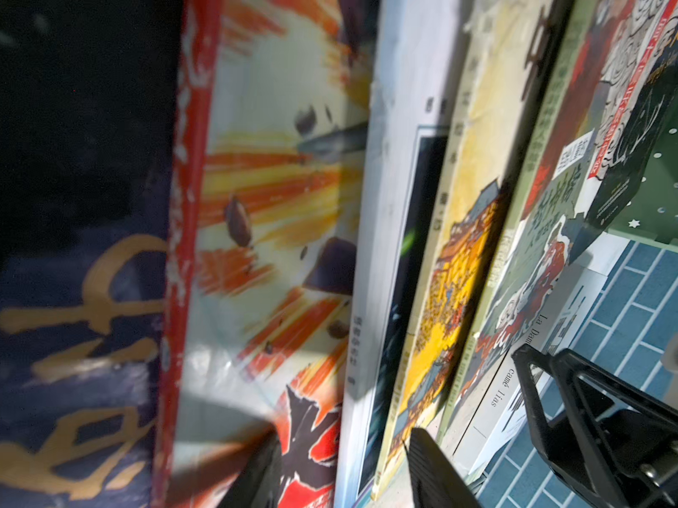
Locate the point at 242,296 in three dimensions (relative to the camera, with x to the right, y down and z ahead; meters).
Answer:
(-0.022, 0.009, 0.065)

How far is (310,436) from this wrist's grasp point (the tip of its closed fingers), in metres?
0.017

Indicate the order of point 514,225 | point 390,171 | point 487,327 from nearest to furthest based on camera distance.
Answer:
point 390,171
point 514,225
point 487,327

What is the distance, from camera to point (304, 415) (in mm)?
95

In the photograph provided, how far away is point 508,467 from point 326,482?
2.345 ft

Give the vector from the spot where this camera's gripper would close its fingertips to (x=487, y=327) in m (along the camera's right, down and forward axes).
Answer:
(0.079, -0.021, 0.059)

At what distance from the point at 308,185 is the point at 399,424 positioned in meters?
0.096

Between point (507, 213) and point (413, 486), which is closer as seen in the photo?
point (413, 486)

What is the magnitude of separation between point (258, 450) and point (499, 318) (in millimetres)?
152

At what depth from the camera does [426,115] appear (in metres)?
0.063

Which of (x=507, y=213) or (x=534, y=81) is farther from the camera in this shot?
(x=507, y=213)

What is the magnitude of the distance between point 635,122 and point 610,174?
39 millimetres

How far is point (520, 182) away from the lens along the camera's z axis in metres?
0.096

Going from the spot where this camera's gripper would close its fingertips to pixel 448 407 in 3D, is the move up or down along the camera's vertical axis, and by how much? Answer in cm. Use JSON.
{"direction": "down", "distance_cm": 2.8}

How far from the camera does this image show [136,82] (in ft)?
0.169

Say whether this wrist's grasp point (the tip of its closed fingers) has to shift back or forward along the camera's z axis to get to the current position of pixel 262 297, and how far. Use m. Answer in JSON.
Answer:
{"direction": "back", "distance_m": 0.021}

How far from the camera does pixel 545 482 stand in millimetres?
553

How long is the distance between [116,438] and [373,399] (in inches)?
2.93

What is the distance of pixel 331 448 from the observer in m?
0.114

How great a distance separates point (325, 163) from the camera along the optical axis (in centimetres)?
6.5

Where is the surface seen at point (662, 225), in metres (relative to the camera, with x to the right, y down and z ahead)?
(0.360, -0.030, 0.313)

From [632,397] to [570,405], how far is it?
0.128 feet

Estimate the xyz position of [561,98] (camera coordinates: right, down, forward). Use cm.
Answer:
(6.5, -4.2, 8.5)

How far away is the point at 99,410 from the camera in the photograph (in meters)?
0.068

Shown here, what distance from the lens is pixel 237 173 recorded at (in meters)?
0.055

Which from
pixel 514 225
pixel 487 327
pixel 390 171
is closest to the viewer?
pixel 390 171
